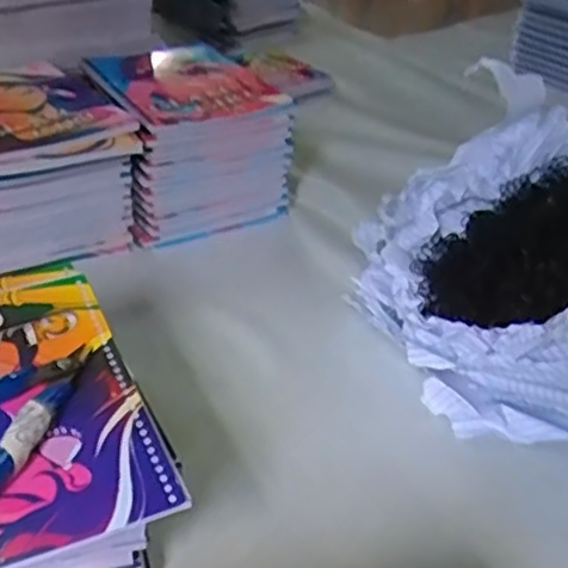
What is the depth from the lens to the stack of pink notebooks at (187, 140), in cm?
77.3
